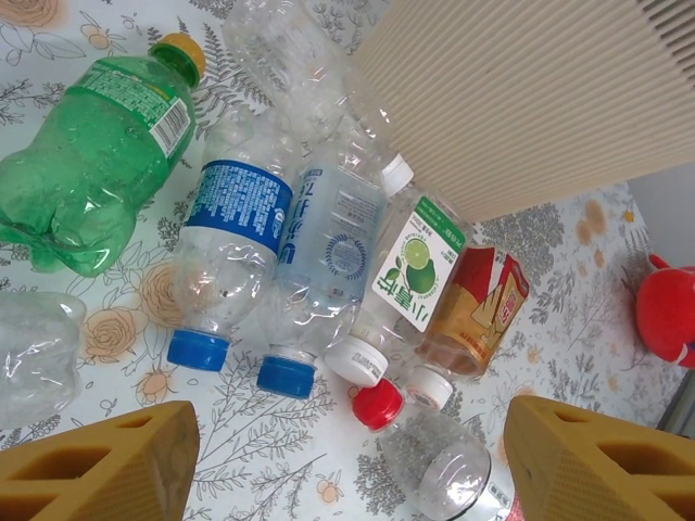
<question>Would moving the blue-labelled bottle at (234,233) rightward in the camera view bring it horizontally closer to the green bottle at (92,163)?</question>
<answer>no</answer>
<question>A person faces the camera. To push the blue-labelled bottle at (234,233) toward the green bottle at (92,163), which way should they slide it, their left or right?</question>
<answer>right</answer>
